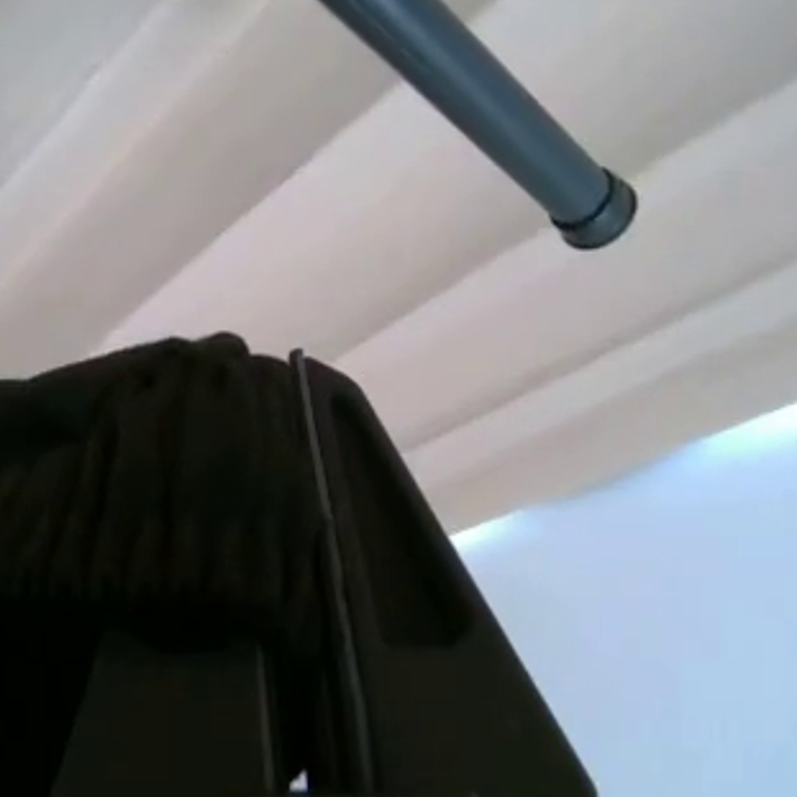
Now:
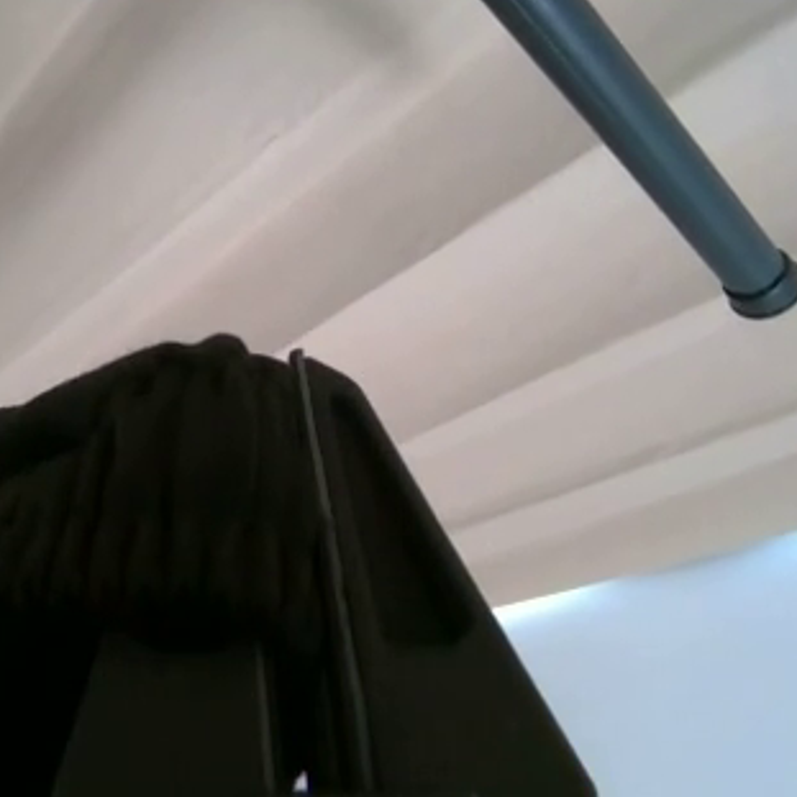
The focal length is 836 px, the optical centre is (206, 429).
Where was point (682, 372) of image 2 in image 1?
[554, 292]
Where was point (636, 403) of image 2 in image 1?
[514, 327]
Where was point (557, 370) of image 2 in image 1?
[430, 301]
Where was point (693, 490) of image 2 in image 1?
[581, 408]
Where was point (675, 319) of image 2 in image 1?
[538, 237]
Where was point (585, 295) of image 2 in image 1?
[445, 222]
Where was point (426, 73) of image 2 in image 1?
out of view
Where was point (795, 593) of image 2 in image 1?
[688, 498]
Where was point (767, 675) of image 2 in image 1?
[667, 581]
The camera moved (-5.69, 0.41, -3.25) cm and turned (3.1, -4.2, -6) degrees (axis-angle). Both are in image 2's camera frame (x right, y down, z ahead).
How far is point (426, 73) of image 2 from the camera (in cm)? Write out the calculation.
Match in image 1: out of view, so can't triangulate
Depth by eye ≈ 49.7 cm
